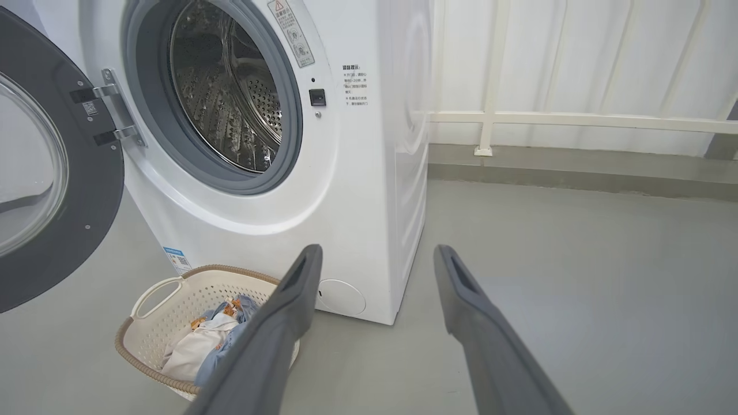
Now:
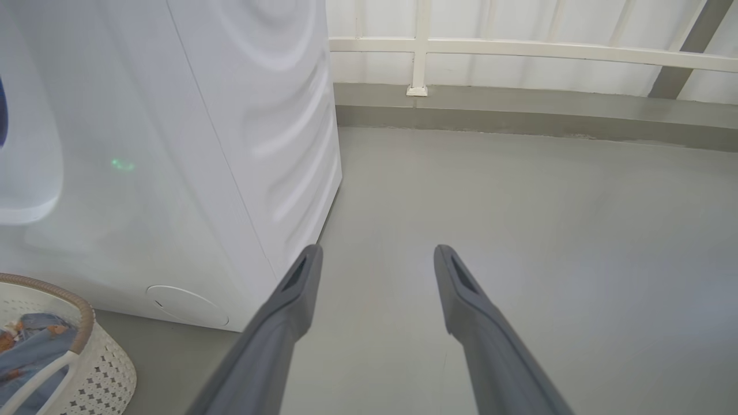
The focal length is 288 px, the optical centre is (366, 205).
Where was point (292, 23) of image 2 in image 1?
[418, 124]
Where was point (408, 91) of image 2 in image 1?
[476, 152]
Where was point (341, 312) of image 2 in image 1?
[435, 317]
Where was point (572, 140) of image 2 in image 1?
[628, 196]
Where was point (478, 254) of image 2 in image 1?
[541, 286]
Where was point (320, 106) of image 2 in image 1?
[422, 171]
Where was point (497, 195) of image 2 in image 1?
[557, 241]
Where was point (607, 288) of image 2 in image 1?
[653, 319]
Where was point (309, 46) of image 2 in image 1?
[422, 134]
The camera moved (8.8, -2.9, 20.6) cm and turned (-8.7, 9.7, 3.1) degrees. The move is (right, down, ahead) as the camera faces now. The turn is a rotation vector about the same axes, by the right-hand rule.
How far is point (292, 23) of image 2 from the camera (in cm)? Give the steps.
Match in image 1: (418, 124)
Lens distortion: small
Without the rotation = (418, 124) rotated by (8.7, -9.7, -3.1) degrees = (364, 74)
Disparity in x = 364 - 292 = 72 px
Pixels from centre = 364 - 366 = -2 px
Depth = (focal length * move right - pixels from centre * move ahead) / disparity = (288 * 8.8 - (-2) * 20.6) / 72 = (2534.4 - (-41.2)) / 72 = 2575.6 / 72 = 35.8 cm
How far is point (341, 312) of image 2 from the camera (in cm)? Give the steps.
Match in image 1: (435, 317)
Lens distortion: small
Without the rotation = (435, 317) rotated by (8.7, -9.7, -3.1) degrees = (387, 265)
Disparity in y = 265 - 312 = -47 px
Pixels from centre = 265 - 205 = 60 px
Depth = (focal length * move down - pixels from centre * move ahead) / disparity = (288 * (-2.9) - 60 * 20.6) / (-47) = (-835.2 - 1236) / (-47) = -2071.2 / (-47) = 44.1 cm
